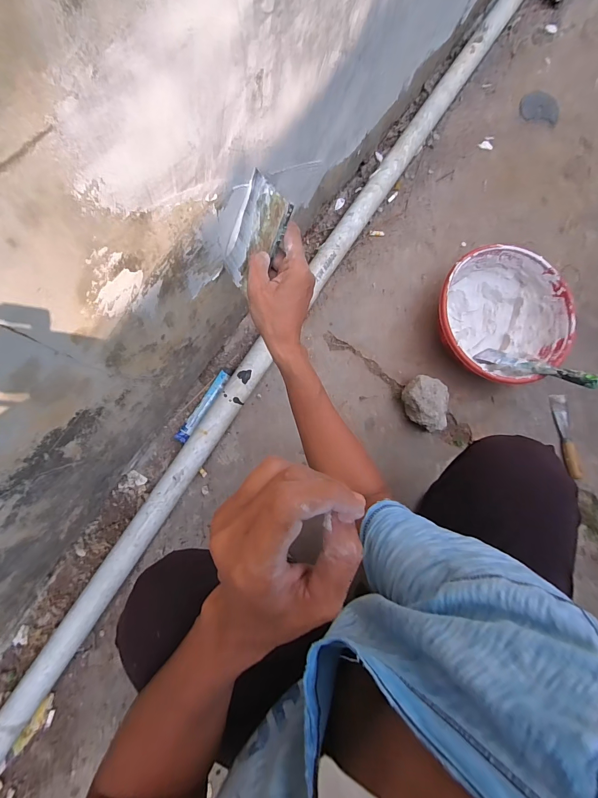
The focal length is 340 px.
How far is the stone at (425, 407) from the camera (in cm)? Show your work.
Edge pixels: (426, 375), (427, 431)
Physical span ≈ 10.9 cm
Span in pixels = sqrt((427 - 426)^2 + (431 - 375)^2) = 56 px
Depth = focal length * physical span / span in pixels = 340 * 10.9 / 56 = 66.2 cm
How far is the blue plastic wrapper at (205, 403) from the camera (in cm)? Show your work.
Edge pixels: (227, 372), (178, 442)
Physical span ≈ 16.1 cm
Span in pixels = sqrt((227 - 178)^2 + (442 - 372)^2) = 85 px
Depth = focal length * physical span / span in pixels = 340 * 16.1 / 85 = 64.4 cm
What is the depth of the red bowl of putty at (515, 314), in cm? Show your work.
Edge pixels: (506, 245), (506, 384)
Physical span ≈ 27.7 cm
Span in pixels = 384 - 245 = 139 px
Depth = focal length * physical span / span in pixels = 340 * 27.7 / 139 = 67.8 cm
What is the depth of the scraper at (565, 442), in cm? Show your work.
Edge pixels: (556, 394), (575, 480)
Physical span ≈ 18.3 cm
Span in pixels = sqrt((575 - 556)^2 + (480 - 394)^2) = 88 px
Depth = focal length * physical span / span in pixels = 340 * 18.3 / 88 = 70.7 cm
